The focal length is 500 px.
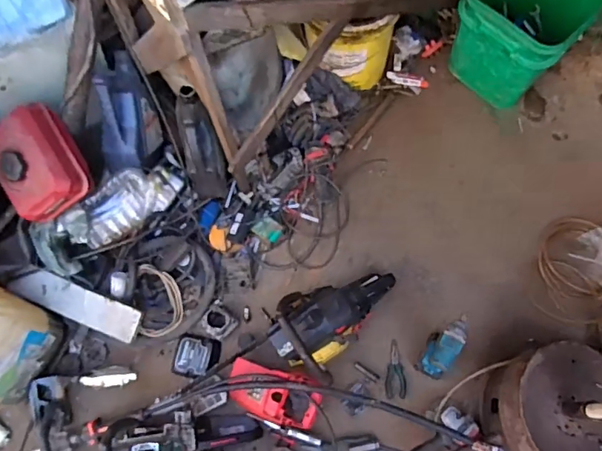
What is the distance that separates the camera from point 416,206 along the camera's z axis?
1512 millimetres

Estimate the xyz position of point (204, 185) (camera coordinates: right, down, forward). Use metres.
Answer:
(-0.265, -0.107, 1.414)

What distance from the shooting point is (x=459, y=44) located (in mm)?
1510

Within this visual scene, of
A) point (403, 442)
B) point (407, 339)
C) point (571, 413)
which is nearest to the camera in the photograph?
point (571, 413)

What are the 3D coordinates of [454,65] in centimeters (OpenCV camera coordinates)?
(48.1, -49.3, 158.5)

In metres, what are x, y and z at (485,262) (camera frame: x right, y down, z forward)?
(0.568, 0.116, 1.509)

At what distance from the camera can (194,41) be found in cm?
98.6

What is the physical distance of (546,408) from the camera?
1129 millimetres

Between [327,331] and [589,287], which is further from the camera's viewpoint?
[589,287]

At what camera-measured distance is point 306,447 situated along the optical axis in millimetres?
1289

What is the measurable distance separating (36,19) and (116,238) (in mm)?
551

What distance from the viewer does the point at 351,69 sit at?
4.932 feet

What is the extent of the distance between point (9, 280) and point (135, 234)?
34.5cm

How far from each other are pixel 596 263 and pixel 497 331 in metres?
0.34

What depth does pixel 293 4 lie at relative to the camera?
1069mm

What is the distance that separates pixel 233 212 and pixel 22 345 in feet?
2.10

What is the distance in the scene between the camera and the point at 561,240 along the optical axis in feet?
4.61

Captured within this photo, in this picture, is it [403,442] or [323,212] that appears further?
[323,212]

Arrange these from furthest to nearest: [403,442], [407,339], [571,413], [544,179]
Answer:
[544,179]
[407,339]
[403,442]
[571,413]

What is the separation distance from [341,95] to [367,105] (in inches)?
3.96

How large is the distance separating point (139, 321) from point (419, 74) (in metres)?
1.17

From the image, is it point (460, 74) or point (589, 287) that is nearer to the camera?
point (589, 287)

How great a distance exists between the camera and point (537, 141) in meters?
1.56
